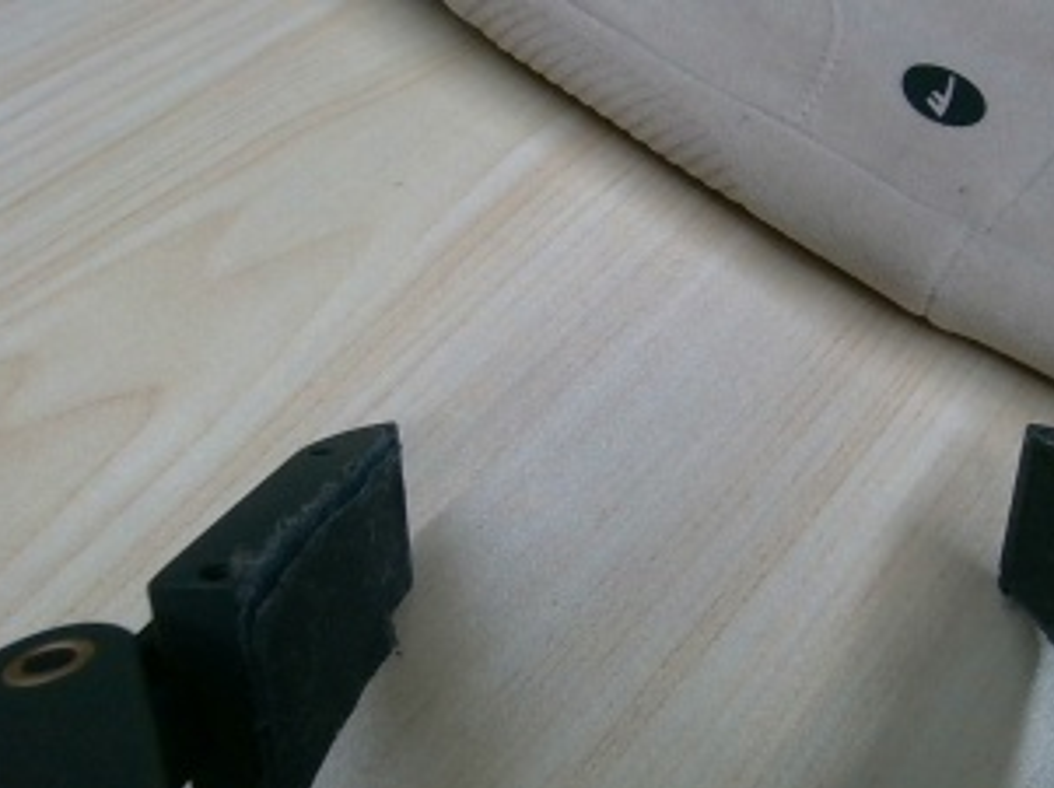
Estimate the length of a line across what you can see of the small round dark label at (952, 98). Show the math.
True span ≈ 1.4 cm
Edge pixels: (906, 83), (985, 110)
Apparent span = √((985 - 906)² + (110 - 83)²) = 83 px
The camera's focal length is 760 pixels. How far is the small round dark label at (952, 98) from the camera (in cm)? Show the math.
Distance from the camera = focal length × true span / apparent span = 760 × 1.4 / 83 = 12.8 cm
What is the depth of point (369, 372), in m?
0.120
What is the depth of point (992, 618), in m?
0.103
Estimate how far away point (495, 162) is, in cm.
14.1
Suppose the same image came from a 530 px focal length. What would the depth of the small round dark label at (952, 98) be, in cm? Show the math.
Distance from the camera = focal length × true span / apparent span = 530 × 1.4 / 83 = 8.9 cm
